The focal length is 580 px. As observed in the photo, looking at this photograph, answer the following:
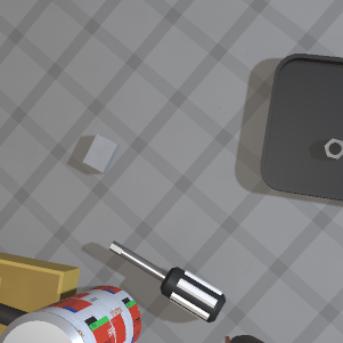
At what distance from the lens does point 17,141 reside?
1.490 ft

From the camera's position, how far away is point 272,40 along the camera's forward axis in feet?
1.401

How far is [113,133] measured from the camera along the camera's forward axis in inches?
17.38

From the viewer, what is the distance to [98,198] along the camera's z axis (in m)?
0.439

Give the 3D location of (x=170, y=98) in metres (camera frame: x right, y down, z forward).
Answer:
(-0.001, -0.055, 0.436)

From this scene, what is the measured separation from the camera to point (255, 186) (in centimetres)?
42.1

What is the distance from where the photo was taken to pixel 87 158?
434 mm

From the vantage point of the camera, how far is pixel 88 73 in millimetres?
449

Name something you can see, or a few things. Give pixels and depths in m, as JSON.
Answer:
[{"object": "nut", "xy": [338, 142], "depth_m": 0.404}, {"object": "screwdriver", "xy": [179, 286], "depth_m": 0.401}, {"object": "block", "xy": [101, 154], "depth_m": 0.432}, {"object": "can", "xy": [70, 338], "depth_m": 0.297}]

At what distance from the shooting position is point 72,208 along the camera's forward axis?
44.2 cm

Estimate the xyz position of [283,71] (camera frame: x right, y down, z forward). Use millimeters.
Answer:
(80, -72, 421)
